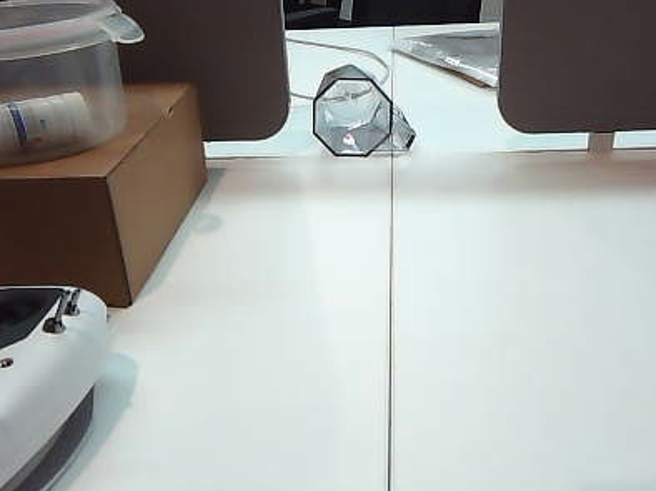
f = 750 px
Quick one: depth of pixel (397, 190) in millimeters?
around 662 mm
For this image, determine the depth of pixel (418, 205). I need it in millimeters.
around 628 mm
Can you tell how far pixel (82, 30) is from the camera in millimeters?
around 477 mm
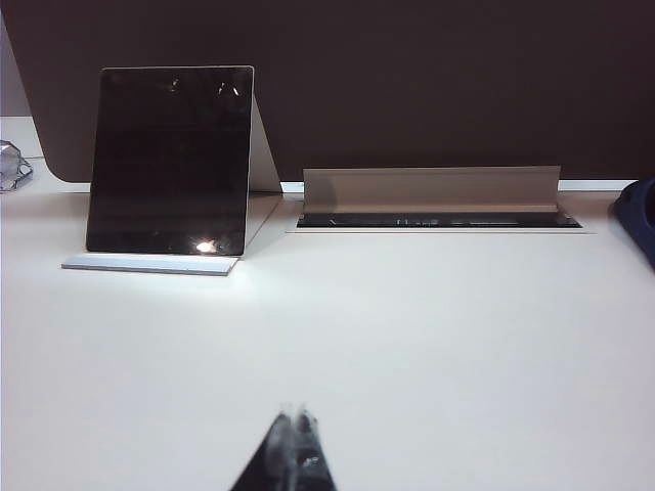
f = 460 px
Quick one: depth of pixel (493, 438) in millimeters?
around 301 mm
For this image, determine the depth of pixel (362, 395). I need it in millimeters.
around 338 mm
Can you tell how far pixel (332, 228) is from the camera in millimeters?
around 619 mm
